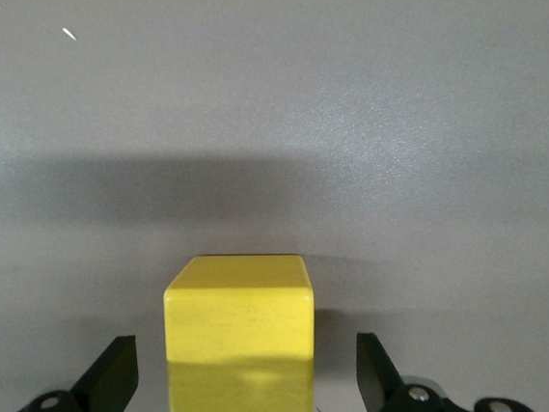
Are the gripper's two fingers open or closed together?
The gripper's two fingers are open, with a gap between them.

Do you think point (117,382) or point (68,272) is closer to the camera?
point (117,382)

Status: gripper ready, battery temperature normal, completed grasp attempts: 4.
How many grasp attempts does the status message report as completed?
The status message reports 4 completed grasp attempts.

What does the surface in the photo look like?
A plain, smooth grey surface

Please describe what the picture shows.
The picture shows a yellow block on a grey surface, positioned between the two black fingers of a gripper.

What is the distance between the camera and point (106,337)? [cm]
17.5

